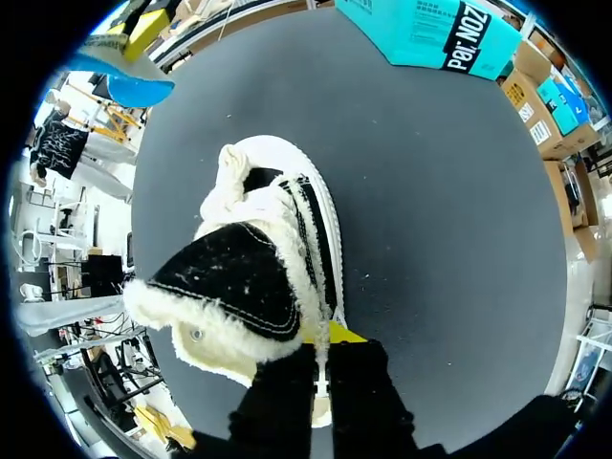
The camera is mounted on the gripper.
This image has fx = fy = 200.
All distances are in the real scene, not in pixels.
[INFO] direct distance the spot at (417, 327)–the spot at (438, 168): 15.9 centimetres
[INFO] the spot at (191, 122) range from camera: 22.2 centimetres
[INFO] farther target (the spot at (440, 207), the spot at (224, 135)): the spot at (224, 135)
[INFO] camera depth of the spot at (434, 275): 16.4 centimetres
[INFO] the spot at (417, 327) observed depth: 16.2 centimetres
